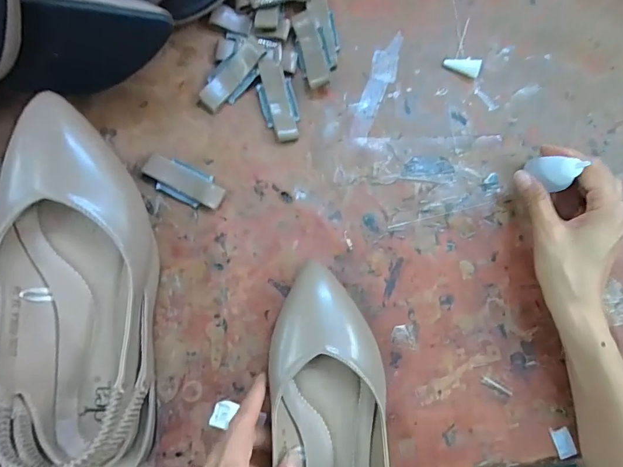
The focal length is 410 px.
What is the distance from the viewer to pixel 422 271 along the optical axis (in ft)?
1.110

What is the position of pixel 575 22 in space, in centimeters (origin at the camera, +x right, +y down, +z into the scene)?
(25.5, -20.4, 37.0)

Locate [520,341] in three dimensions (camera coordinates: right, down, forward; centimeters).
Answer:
(17.9, 9.2, 33.3)

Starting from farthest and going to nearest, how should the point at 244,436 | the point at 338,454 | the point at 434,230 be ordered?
the point at 434,230
the point at 338,454
the point at 244,436

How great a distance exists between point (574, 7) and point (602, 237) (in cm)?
24.2

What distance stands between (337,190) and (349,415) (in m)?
0.181

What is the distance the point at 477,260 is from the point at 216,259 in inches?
8.64

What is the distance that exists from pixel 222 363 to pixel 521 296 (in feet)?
0.839

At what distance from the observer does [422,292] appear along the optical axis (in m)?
0.336

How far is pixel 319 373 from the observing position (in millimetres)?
317

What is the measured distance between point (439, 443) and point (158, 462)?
0.712ft

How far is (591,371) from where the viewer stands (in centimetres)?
28.1

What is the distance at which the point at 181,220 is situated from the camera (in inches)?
13.44

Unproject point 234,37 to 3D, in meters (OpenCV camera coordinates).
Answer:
(-0.064, -0.167, 0.355)

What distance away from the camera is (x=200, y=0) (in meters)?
0.331

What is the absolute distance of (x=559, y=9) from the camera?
0.369m

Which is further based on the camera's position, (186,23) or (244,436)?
(186,23)

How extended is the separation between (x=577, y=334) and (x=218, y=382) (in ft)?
0.906

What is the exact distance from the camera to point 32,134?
27.1 cm

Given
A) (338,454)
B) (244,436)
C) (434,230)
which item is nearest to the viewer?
(244,436)

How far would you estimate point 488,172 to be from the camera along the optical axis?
0.349m

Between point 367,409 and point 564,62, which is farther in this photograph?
point 564,62
